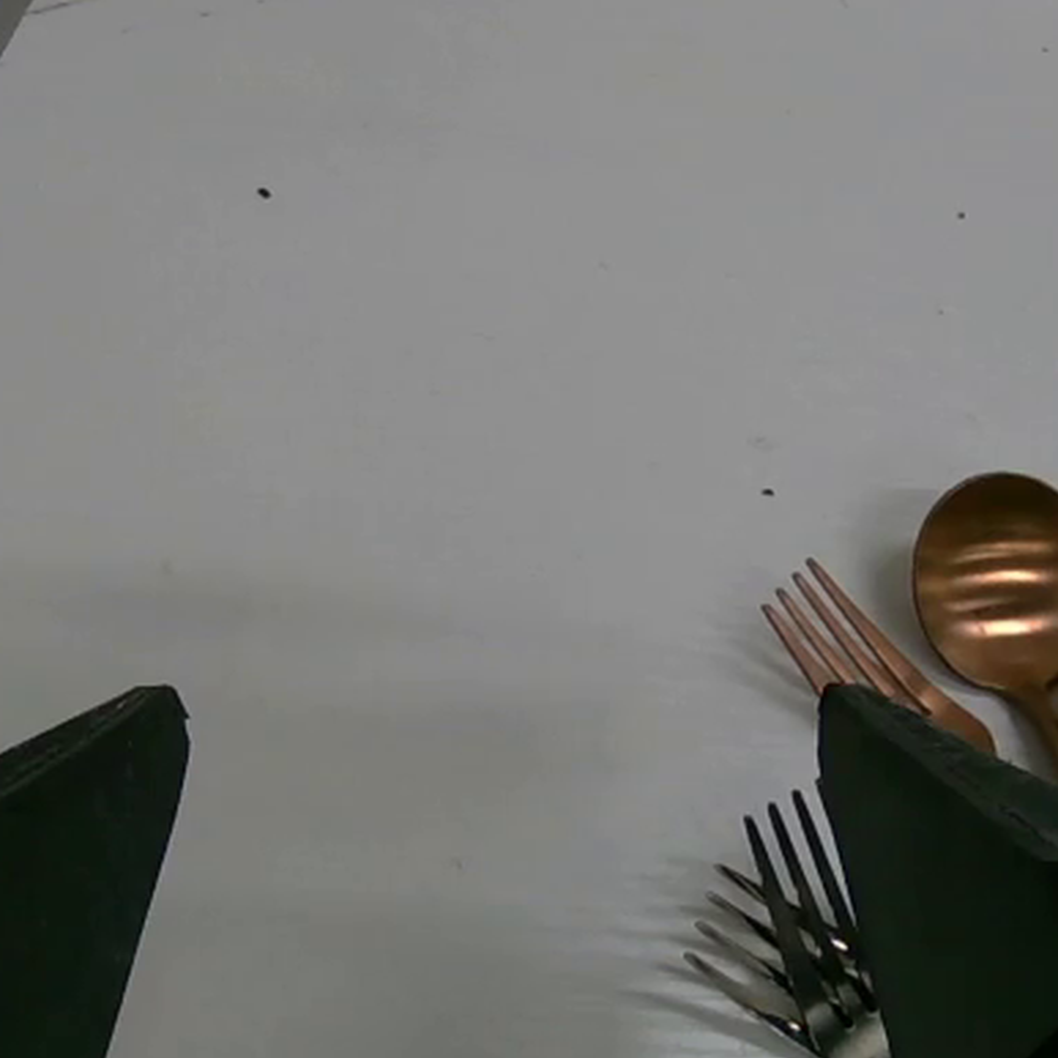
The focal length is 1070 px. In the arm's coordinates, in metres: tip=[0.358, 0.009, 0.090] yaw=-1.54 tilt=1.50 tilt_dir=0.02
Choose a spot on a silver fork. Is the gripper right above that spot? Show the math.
Silver fork: at (821, 1007)
Where the gripper would land: (481, 902)
Error right in the image ≈ 0.066 m
Error up in the image ≈ -0.021 m
Image right, in the arm's axes = (cos(yaw), sin(yaw)) = (cos(-1.54), sin(-1.54)) = (0.031, -1.000)
Image up, in the arm's axes = (-sin(yaw), cos(yaw)) = (1.000, 0.031)
Move = error right × image right + error up × image up = 0.066 × (0.031, -1.000) + (-0.021) × (1.000, 0.031) = (-0.019, -0.067) m
New position = tip + move = (0.358, 0.009) + (-0.019, -0.067) = (0.339, -0.058) m
Distance to move = √((-0.019)² + (-0.067)²) = 0.070 m
Lined up (within 0.02 m)? 0.070 ≥ 0.02, so no
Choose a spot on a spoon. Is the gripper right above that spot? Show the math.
Spoon: at (1004, 564)
Where the gripper would land: (481, 902)
Error right in the image ≈ 0.118 m
Error up in the image ≈ 0.072 m
Image right, in the arm's axes = (cos(yaw), sin(yaw)) = (cos(-1.54), sin(-1.54)) = (0.031, -1.000)
Image up, in the arm's axes = (-sin(yaw), cos(yaw)) = (1.000, 0.031)
Move = error right × image right + error up × image up = 0.118 × (0.031, -1.000) + 0.072 × (1.000, 0.031) = (0.076, -0.116) m
New position = tip + move = (0.358, 0.009) + (0.076, -0.116) = (0.434, -0.107) m
Distance to move = √(0.076² + (-0.116)²) = 0.139 m
Lined up (within 0.02 m)? 0.139 ≥ 0.02, so no
